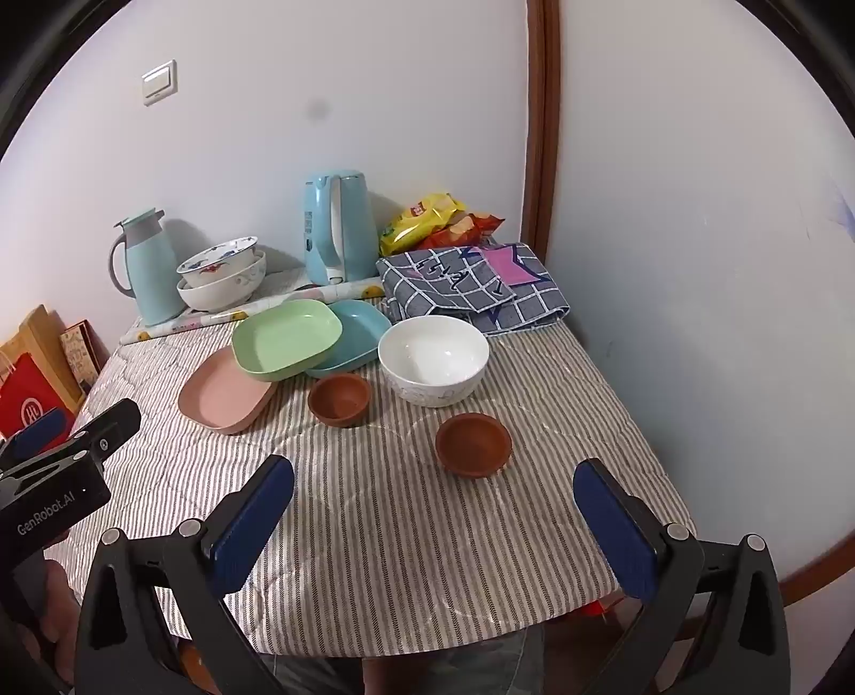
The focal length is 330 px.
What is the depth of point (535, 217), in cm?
68.3
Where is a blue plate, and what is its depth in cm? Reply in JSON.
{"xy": [363, 324], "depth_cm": 47.7}
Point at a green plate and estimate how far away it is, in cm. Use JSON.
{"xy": [289, 339], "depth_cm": 41.7}
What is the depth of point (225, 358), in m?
0.41
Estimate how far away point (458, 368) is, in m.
0.39
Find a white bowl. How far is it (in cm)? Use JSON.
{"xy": [432, 358], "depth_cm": 40.4}
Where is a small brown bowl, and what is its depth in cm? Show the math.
Position in the image: (473, 445)
Opposite edges: (435, 445), (511, 445)
Span in the image = 511 − 435 = 76 px
Physical span ≈ 7.2 cm
Depth = focal length × physical span ÷ span in the image = 330 × 7.2 ÷ 76 = 31.3 cm
